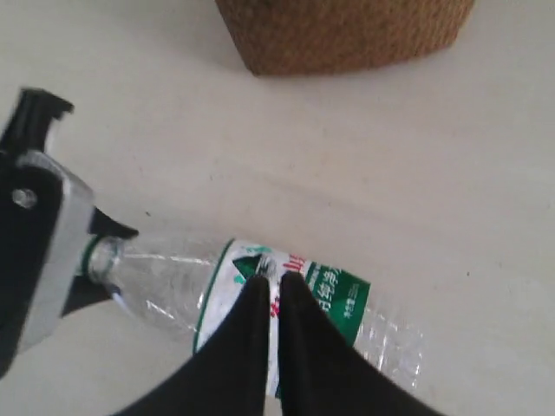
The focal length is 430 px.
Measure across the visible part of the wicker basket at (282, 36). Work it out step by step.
Physical size ≈ 16.5 cm
Edge pixels: (232, 37), (455, 37)
Size in pixels = 455 - 232 = 223 px
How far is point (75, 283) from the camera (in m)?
0.26
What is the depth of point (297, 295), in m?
0.10
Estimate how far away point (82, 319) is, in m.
0.33
